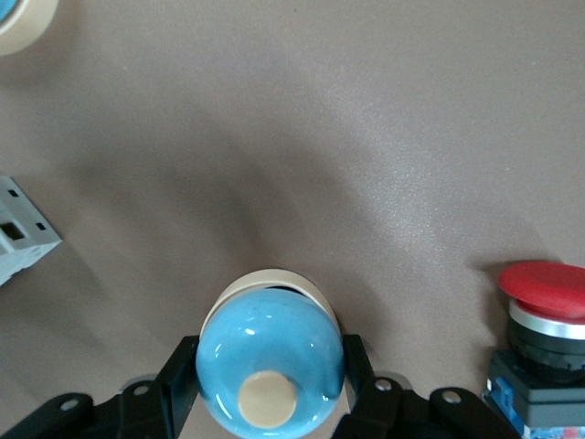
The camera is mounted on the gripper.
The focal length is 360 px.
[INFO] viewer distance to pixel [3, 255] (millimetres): 122
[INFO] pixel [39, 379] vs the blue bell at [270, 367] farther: pixel [39, 379]
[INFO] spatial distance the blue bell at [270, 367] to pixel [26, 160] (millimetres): 134
